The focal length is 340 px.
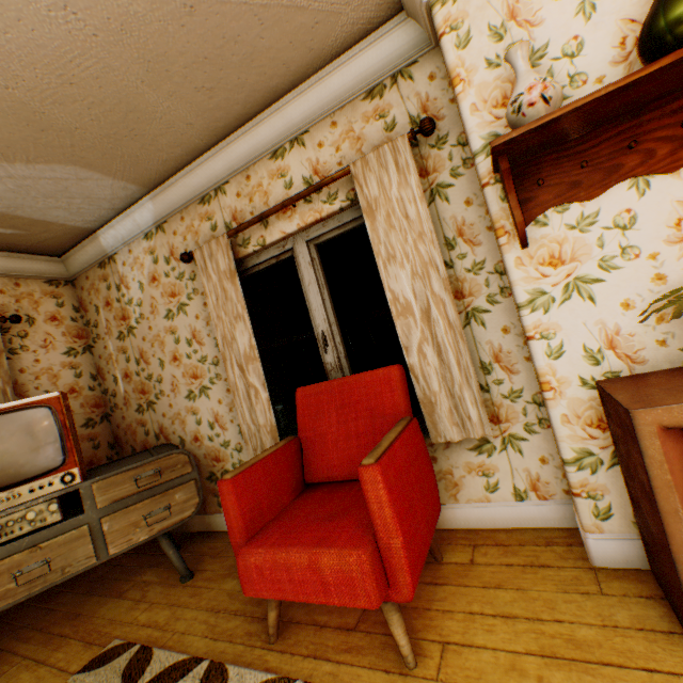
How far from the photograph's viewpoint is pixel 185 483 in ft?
8.75

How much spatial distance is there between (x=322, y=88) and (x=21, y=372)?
3.77m

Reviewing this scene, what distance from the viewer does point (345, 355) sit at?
268 centimetres

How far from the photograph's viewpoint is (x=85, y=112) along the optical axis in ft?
6.95

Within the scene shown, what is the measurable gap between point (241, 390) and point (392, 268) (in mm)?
1589

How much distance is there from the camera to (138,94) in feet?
6.87

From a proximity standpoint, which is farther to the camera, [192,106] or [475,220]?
[192,106]

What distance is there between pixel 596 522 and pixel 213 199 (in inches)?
134

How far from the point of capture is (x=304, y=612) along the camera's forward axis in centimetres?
192

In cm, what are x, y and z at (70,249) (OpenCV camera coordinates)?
(-294, -100, 371)

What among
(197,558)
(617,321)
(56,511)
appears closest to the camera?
(617,321)

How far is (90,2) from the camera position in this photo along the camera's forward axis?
157 cm

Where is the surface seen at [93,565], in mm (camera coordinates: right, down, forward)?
(-1677, 1511, 2309)

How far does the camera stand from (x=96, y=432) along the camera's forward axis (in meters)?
3.78

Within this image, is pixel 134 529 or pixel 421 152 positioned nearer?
pixel 421 152

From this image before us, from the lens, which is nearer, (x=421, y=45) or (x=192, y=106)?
(x=421, y=45)

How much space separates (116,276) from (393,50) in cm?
327

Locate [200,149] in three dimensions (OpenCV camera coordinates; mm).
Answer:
(-1131, -1532, 2730)

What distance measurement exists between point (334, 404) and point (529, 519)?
4.56ft

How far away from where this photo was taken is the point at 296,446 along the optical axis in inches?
91.9

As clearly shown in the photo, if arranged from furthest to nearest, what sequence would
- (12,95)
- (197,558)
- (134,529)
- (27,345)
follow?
(27,345), (197,558), (134,529), (12,95)

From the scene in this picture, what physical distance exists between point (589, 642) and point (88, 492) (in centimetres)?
291

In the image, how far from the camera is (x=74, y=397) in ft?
12.1
